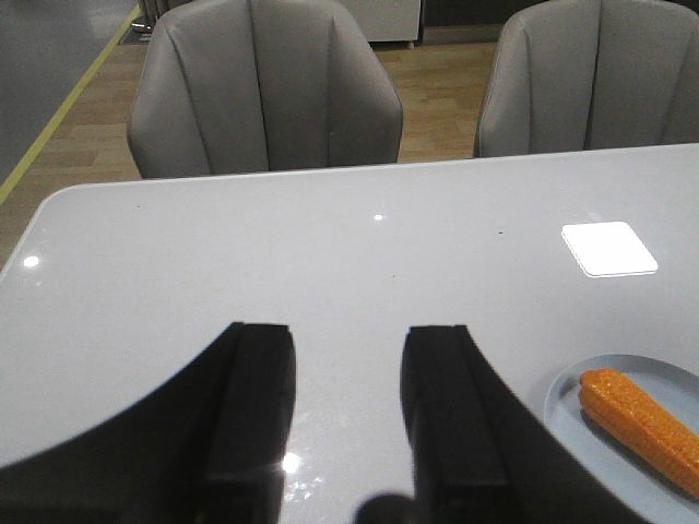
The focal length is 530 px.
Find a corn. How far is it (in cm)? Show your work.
Position in the image: (615, 403)
Opposite edges: (630, 448), (662, 408)
Apparent size = sqrt((662 - 630)^2 + (448 - 408)^2) = 51 px
Physical size ≈ 4.3 cm
Depth = focal length * physical size / apparent size = 530 * 4.3 / 51 = 44.7 cm
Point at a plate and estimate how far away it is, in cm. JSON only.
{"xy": [644, 490], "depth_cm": 44.4}
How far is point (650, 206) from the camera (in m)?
0.74
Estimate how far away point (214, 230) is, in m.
0.72
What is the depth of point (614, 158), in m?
0.84
